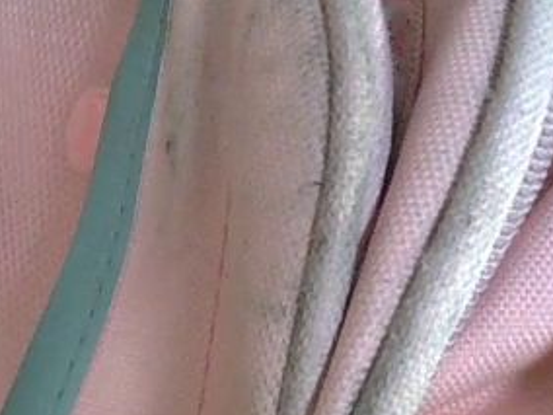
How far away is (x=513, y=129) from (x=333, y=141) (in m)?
0.019

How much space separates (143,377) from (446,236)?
5.6 centimetres

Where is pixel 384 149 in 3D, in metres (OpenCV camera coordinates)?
(0.012, -0.007, 0.087)

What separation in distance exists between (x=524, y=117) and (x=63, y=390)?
0.080 meters

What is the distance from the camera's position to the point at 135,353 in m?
0.115

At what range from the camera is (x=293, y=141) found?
0.091m

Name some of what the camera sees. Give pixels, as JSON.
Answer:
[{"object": "student bag", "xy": [228, 236]}]

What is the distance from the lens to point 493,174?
3.11 inches

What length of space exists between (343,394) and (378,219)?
2.0cm

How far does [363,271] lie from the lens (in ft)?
0.266

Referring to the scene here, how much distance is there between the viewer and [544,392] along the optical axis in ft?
0.314

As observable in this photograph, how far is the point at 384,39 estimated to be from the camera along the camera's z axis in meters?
0.091

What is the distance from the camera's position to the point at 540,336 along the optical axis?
95 millimetres

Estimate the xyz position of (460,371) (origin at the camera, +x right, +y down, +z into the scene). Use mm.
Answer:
(23, 20, 96)

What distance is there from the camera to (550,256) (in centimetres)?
9.5
